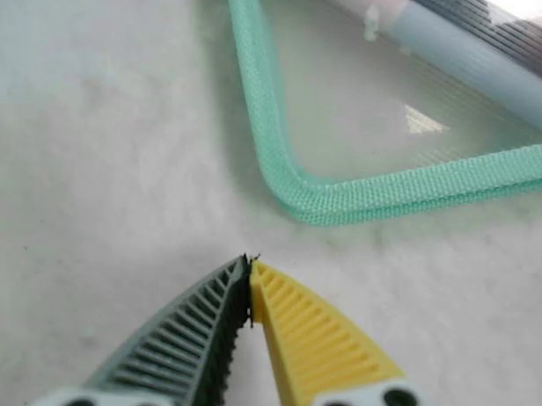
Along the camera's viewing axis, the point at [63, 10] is 16.8 cm out.
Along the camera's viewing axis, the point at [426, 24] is 13.1 cm out.
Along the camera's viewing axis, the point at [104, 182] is 15.4 cm out.
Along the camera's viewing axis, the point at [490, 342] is 13.0 cm out.
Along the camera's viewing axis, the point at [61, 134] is 15.9 cm out.
